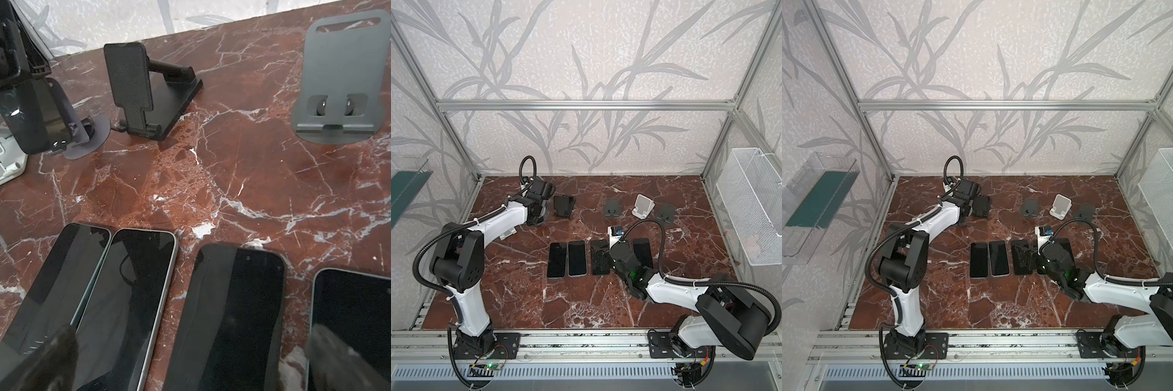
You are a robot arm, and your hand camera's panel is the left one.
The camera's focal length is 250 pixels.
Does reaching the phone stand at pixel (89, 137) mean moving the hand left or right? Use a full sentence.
Relative to the end effector, the phone stand at pixel (89, 137) falls on the left.
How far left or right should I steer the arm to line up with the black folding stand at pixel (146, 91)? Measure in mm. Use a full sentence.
In the left-right direction, the black folding stand at pixel (146, 91) is displaced from the claw by 44 mm to the left.
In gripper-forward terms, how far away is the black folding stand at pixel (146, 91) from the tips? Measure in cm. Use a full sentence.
Along the gripper's pointing direction, the black folding stand at pixel (146, 91) lies ahead of the fingertips by 24.4 cm.
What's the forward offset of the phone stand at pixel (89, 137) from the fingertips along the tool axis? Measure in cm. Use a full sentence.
Looking down the gripper's axis, the fingertips are behind the phone stand at pixel (89, 137) by 30.9 cm.
